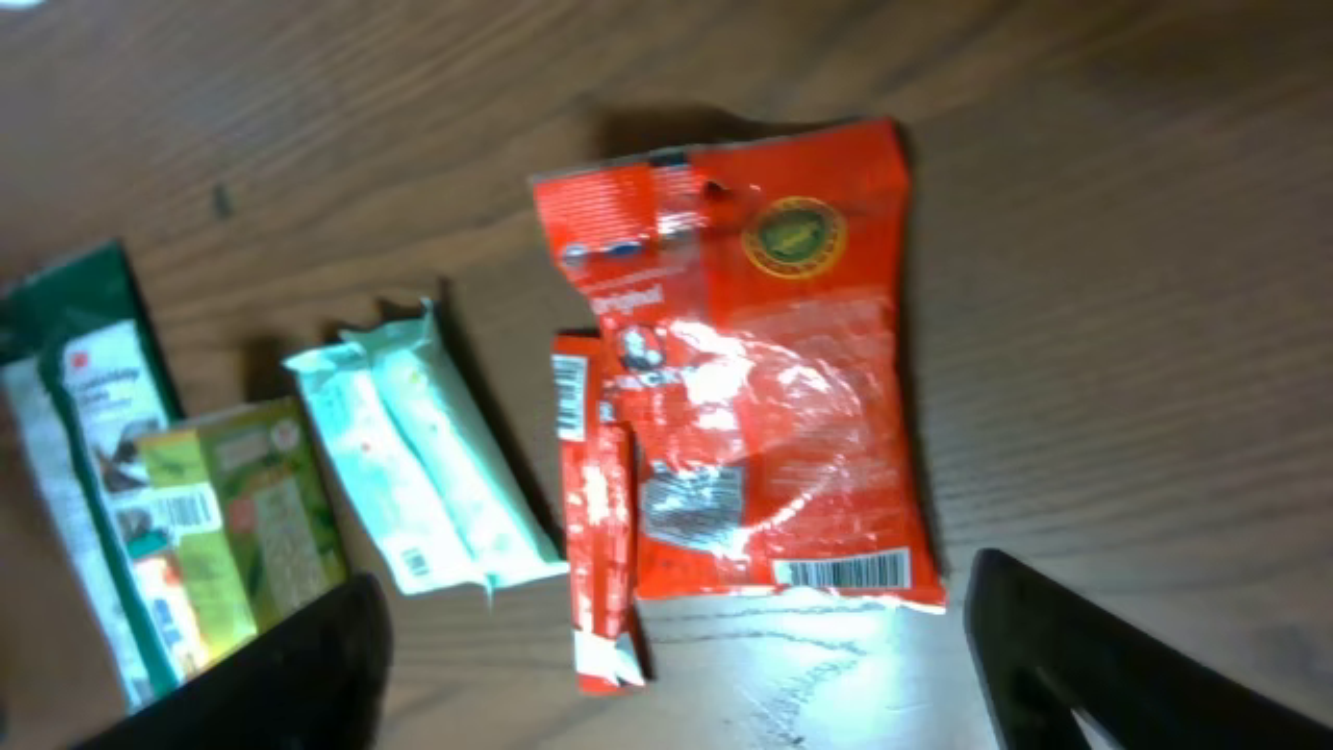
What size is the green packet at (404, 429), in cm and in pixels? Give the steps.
True size: about 12.3 cm
Edge pixels: (353, 332), (489, 590)
Size in pixels = sqrt((489 - 353)^2 + (590 - 332)^2) = 292 px
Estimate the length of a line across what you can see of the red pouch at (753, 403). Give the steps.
True size: about 14.5 cm
Edge pixels: (714, 146), (781, 587)
Size in pixels = sqrt((781 - 714)^2 + (587 - 146)^2) = 446 px
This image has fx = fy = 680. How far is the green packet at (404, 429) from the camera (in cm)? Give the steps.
Distance from the camera = focal length * true size / size in pixels = 680 * 12.3 / 292 = 28.6 cm
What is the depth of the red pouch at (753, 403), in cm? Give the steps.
Distance from the camera = focal length * true size / size in pixels = 680 * 14.5 / 446 = 22.1 cm
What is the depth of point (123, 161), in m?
0.330
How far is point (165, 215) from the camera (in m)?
0.328
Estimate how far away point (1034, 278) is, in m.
0.206
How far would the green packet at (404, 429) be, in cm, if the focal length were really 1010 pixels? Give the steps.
Distance from the camera = focal length * true size / size in pixels = 1010 * 12.3 / 292 = 42.5 cm
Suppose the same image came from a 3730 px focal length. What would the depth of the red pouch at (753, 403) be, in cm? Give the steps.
Distance from the camera = focal length * true size / size in pixels = 3730 * 14.5 / 446 = 121.3 cm
